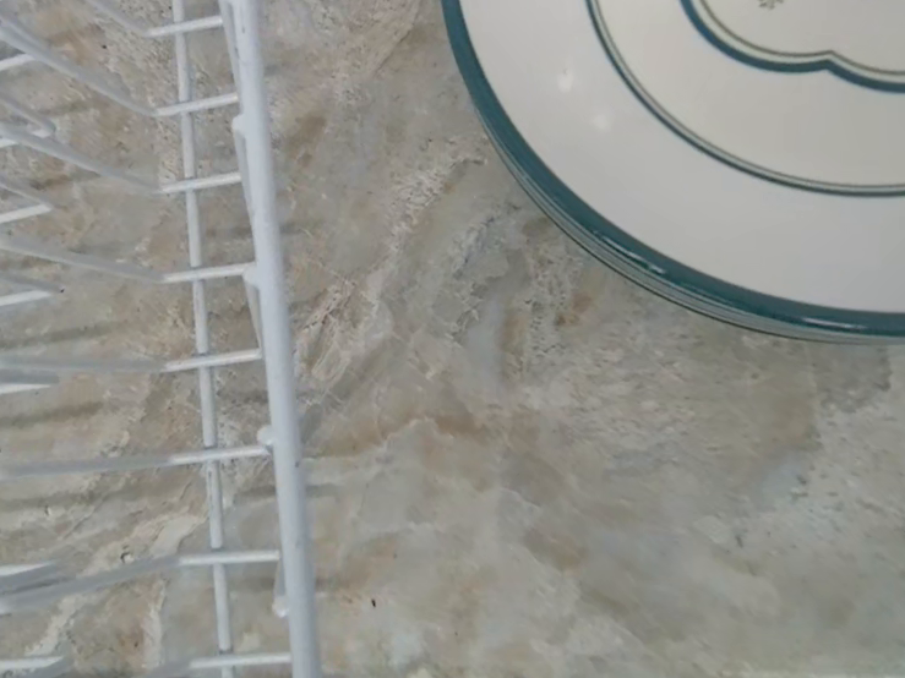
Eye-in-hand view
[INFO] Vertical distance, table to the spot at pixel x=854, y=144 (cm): 2.3
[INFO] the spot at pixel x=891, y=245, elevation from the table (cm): 3.3
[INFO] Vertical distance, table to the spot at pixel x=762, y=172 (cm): 2.5
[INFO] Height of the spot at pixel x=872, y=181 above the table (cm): 2.4
